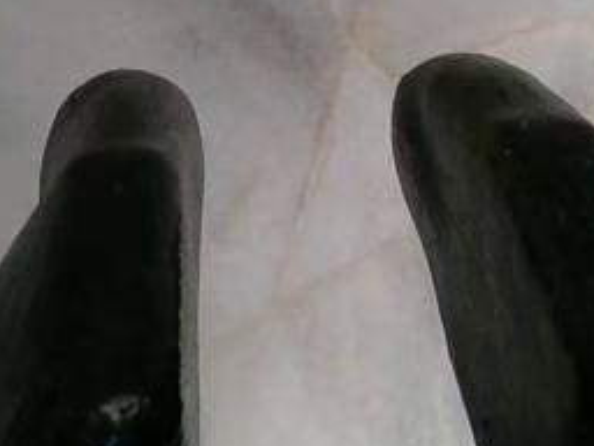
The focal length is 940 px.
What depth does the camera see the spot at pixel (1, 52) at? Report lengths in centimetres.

65.7

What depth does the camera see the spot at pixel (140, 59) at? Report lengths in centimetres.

66.3

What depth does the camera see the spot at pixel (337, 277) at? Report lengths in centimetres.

67.2

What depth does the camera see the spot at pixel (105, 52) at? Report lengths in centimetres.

66.2

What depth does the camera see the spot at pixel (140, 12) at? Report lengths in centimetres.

66.4

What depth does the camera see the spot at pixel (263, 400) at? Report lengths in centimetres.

66.9

